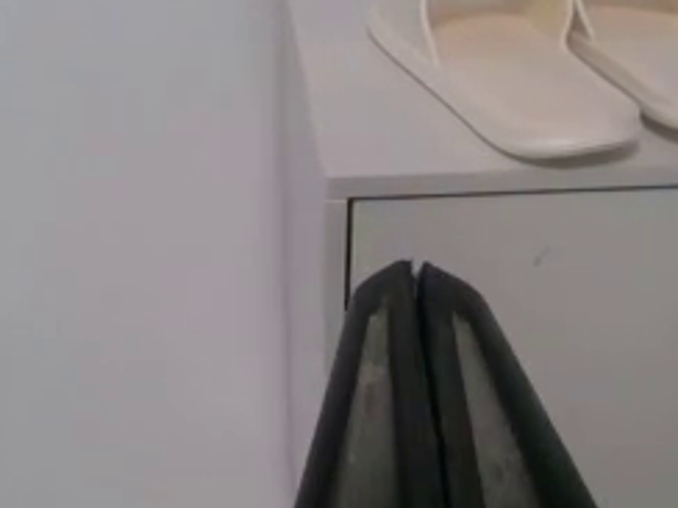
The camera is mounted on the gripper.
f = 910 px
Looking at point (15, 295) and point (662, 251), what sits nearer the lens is point (662, 251).
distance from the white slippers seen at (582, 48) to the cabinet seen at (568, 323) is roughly 125 mm
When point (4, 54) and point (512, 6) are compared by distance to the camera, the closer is point (512, 6).
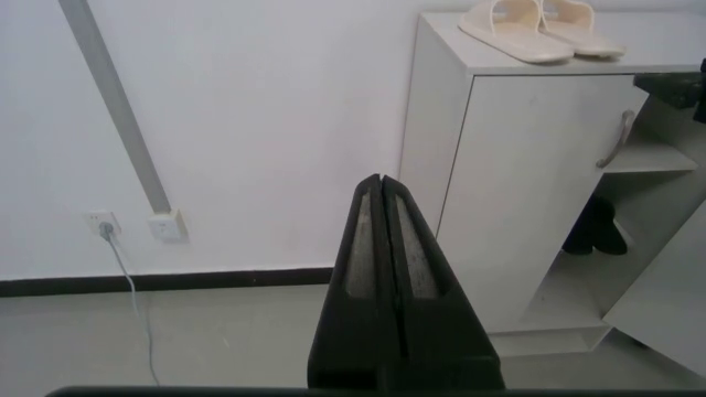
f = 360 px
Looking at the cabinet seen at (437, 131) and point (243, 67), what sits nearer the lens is the cabinet seen at (437, 131).
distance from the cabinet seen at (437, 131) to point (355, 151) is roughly 268 mm
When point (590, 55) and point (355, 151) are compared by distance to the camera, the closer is point (590, 55).
